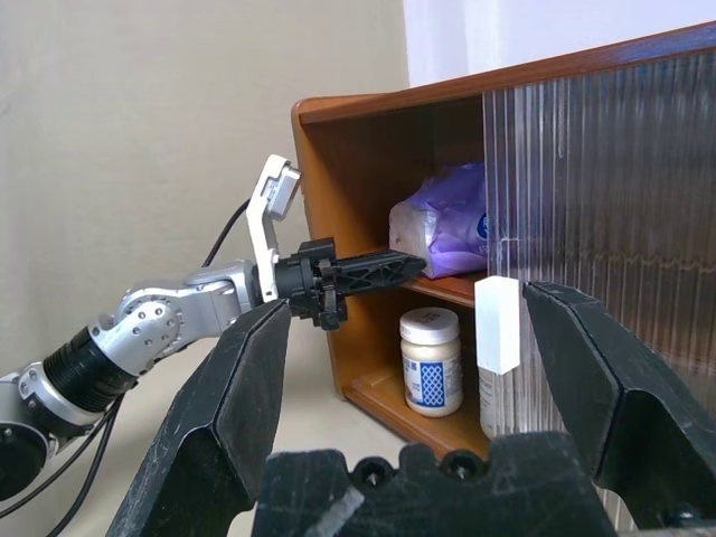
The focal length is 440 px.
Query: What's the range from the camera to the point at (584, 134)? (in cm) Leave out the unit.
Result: 21.1
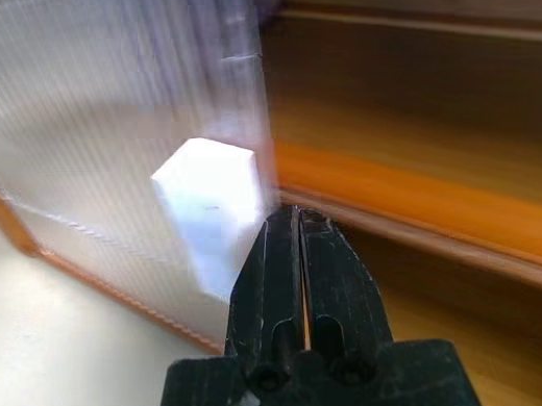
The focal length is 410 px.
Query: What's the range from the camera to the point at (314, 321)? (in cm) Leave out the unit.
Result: 7.5
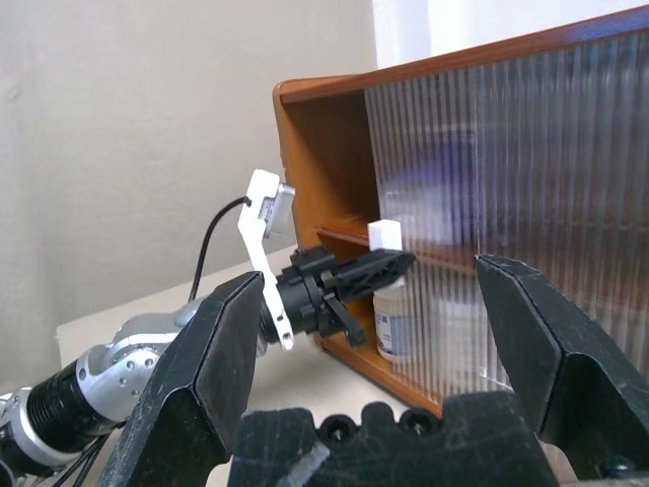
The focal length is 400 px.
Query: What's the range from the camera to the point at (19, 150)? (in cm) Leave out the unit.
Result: 62.5
